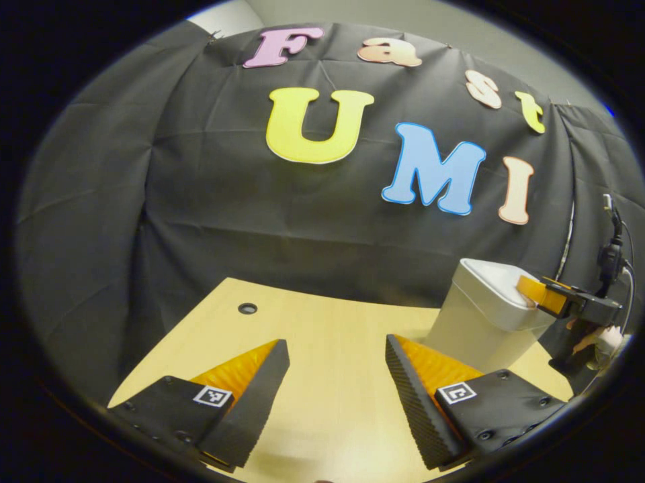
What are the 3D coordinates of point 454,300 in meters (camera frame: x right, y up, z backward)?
(0.268, -0.135, -0.362)

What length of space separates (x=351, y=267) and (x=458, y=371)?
2.272 feet

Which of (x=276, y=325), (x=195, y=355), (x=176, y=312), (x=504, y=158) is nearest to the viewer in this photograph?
(x=195, y=355)

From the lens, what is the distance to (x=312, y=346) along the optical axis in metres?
0.465

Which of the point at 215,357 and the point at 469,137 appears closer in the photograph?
the point at 215,357

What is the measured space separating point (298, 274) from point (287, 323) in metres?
0.256

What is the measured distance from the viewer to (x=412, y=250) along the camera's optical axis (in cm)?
74.1

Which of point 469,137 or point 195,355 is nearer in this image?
point 195,355

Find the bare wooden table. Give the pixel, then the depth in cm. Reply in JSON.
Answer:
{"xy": [322, 335], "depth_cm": 51.0}

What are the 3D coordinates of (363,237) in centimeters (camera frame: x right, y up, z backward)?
(14.1, 1.5, -73.7)

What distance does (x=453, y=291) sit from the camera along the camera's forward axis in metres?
0.376

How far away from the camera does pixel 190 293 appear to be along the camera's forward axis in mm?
786

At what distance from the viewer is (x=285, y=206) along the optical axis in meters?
0.716

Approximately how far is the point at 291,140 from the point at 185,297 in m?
0.853

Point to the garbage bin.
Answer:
(486,316)

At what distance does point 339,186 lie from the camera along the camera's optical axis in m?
0.700

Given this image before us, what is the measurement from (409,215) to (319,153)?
39.7cm

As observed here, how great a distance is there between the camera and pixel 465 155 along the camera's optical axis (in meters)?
0.631

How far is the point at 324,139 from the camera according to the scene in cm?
66.2
